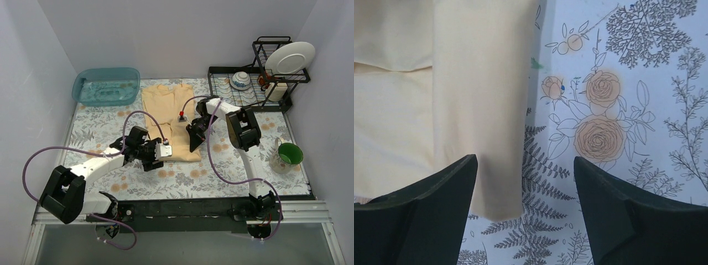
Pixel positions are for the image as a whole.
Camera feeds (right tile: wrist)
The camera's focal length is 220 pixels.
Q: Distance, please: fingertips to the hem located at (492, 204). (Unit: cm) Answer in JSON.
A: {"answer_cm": 5.7}
